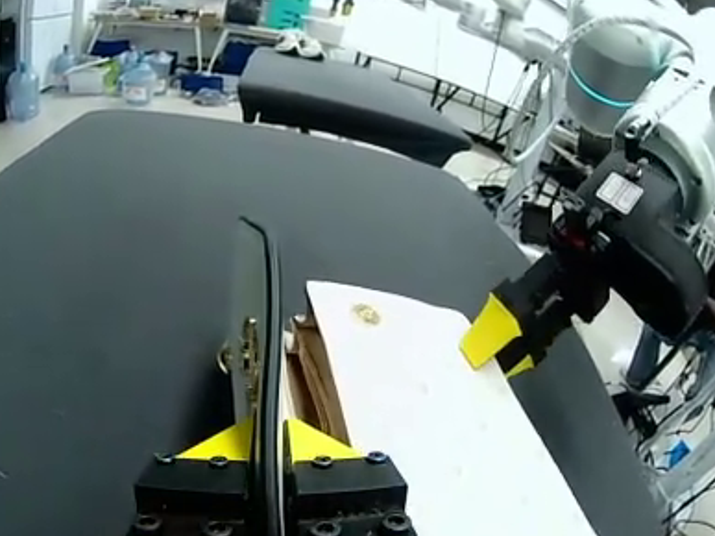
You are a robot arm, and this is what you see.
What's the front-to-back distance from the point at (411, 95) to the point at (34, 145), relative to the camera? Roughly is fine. The point at (34, 145) sits 16 inches further back.
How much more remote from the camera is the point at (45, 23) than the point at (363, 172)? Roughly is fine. Roughly 71 inches.
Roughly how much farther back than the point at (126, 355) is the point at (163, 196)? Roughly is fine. 6 inches farther.
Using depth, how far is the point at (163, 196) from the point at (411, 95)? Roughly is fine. Best guess: 55 inches.
